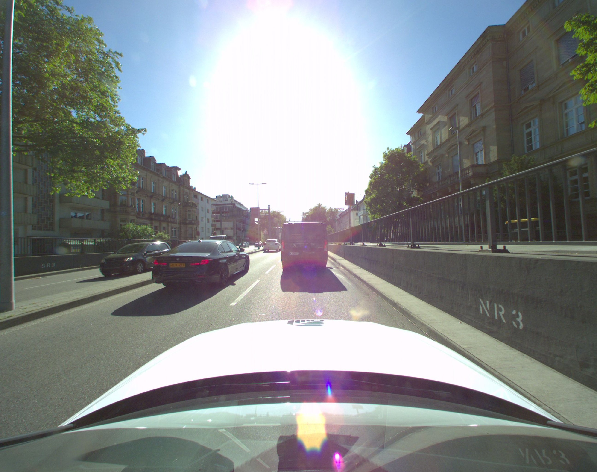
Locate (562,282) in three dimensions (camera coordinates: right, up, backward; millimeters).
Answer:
(2440, -447, -2101)

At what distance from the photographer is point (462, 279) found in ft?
11.3

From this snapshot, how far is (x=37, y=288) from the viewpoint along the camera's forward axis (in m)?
8.05

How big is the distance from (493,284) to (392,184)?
26.9 meters

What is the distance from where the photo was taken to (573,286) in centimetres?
201

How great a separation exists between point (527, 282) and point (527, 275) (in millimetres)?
80

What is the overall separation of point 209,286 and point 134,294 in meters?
2.00

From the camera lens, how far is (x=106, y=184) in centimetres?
1981

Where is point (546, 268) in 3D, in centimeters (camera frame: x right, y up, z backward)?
(243, -33, -223)

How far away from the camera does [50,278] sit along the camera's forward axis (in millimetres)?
11146

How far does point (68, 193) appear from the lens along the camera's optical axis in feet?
85.4

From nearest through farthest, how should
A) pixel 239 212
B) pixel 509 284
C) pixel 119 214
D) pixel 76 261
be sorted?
1. pixel 509 284
2. pixel 76 261
3. pixel 119 214
4. pixel 239 212

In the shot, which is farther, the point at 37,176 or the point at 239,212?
the point at 239,212

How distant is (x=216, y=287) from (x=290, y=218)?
15.2 feet

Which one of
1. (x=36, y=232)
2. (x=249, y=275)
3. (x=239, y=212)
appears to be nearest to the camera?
(x=249, y=275)

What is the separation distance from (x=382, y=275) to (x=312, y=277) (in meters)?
2.59

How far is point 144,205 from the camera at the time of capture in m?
38.7

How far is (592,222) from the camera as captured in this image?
7.15 feet

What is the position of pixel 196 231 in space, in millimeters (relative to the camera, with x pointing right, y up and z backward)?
(-25006, 615, -52459)

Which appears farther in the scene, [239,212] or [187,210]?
[187,210]

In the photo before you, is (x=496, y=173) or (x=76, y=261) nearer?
(x=76, y=261)

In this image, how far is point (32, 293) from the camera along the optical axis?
7245mm

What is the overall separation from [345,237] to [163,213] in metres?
42.9
